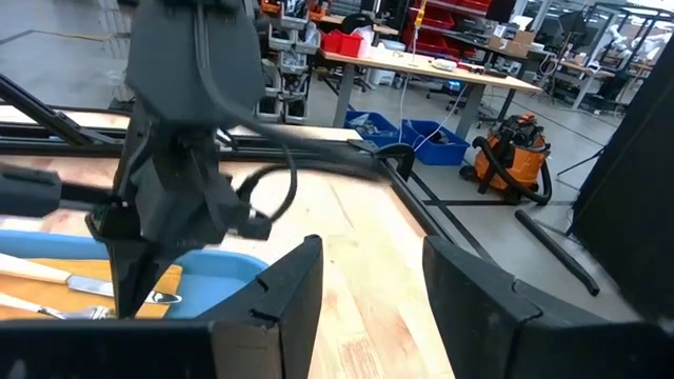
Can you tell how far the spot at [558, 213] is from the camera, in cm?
The spot at [558, 213] sits about 254.9 centimetres away.
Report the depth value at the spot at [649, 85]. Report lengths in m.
It's 2.016 metres away.
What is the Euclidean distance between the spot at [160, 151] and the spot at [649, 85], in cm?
Around 274.2 centimetres, point to point.
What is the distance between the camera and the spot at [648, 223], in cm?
180.2 centimetres from the camera.
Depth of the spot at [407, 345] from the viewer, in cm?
The spot at [407, 345] sits about 34.8 centimetres away.
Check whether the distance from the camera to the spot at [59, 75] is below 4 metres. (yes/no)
yes
